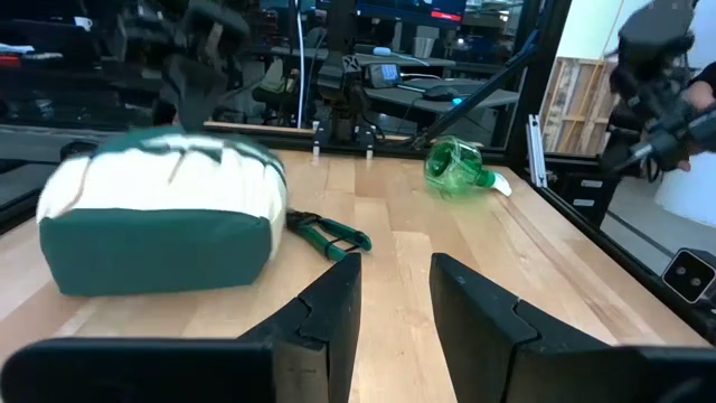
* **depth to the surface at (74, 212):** 27.0 centimeters
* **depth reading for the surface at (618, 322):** 35.4 centimeters
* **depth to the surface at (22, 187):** 45.3 centimeters
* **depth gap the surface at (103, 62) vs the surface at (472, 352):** 183.7 centimeters
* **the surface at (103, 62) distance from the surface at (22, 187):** 189.0 centimeters
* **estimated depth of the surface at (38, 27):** 188.6 centimeters
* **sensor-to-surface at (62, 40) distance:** 190.0 centimeters
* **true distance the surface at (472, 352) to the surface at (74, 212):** 31.0 centimeters
